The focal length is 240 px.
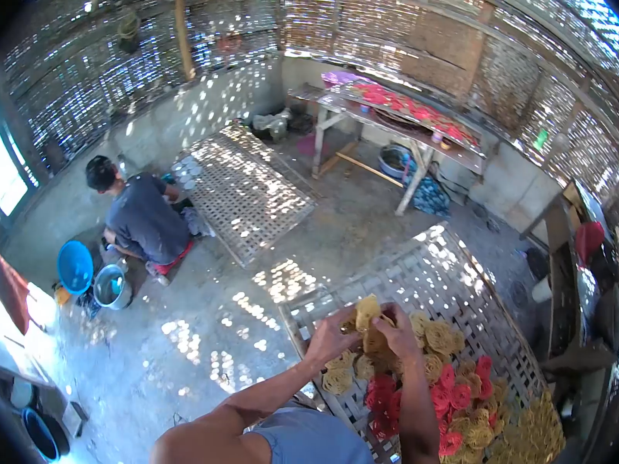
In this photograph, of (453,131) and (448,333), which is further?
(453,131)

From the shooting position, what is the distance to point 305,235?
65.47 inches

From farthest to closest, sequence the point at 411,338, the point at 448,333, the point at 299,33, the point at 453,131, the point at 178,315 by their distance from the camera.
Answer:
the point at 299,33 > the point at 178,315 > the point at 453,131 > the point at 448,333 > the point at 411,338

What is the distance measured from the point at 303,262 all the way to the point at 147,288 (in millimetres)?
1102

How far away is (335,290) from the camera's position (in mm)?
559

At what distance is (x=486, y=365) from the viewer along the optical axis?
0.42 metres

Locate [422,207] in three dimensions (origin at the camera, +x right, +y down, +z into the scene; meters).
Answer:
(0.921, -0.201, 1.783)

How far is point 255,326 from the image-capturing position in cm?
128.1

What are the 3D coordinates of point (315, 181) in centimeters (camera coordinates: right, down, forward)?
(4.5, -39.7, 185.5)

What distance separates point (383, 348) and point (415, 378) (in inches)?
4.54

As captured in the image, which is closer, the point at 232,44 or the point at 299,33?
the point at 232,44

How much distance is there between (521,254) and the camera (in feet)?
4.72

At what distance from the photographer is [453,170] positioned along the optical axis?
1793 millimetres

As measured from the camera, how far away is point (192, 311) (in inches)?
50.99

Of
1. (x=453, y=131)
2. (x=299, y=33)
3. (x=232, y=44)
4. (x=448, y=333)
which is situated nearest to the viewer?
(x=448, y=333)

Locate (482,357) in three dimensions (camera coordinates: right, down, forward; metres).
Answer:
(0.458, 0.340, 0.440)

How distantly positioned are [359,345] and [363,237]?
1.22 m

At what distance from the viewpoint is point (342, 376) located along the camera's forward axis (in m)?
0.44

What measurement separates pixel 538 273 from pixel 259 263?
225.1cm

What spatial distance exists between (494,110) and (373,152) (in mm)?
1171

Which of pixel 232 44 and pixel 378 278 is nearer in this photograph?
pixel 378 278

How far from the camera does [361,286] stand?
57.0 centimetres

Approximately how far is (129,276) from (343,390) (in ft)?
5.18
